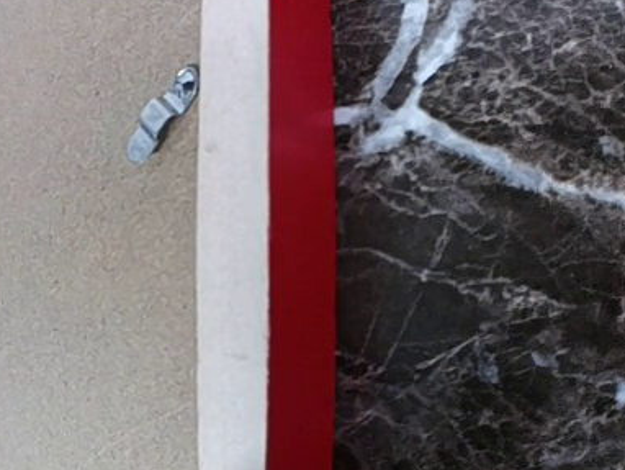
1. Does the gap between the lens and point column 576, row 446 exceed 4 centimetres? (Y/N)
Y
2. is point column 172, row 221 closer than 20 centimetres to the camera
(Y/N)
Y
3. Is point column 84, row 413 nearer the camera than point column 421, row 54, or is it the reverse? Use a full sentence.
Looking at point column 84, row 413 and point column 421, row 54, the camera sits closer to point column 421, row 54.
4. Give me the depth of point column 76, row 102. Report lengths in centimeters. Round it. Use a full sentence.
Seen from the camera, point column 76, row 102 lies at a depth of 14 centimetres.
